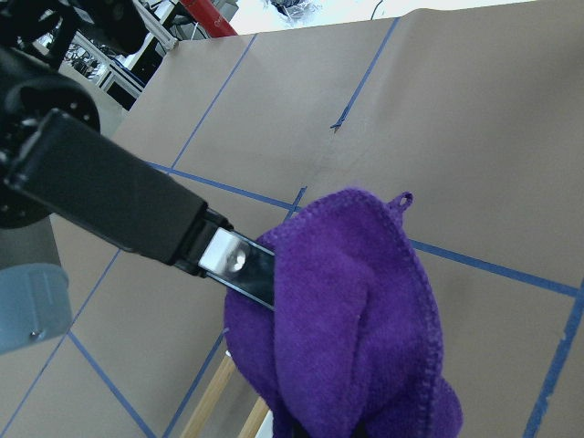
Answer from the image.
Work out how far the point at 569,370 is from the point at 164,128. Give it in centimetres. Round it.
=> I get 97 centimetres.
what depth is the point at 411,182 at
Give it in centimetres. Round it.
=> Roughly 57 centimetres.
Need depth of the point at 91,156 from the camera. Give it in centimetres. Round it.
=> About 16 centimetres.
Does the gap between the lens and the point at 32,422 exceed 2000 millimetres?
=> nope
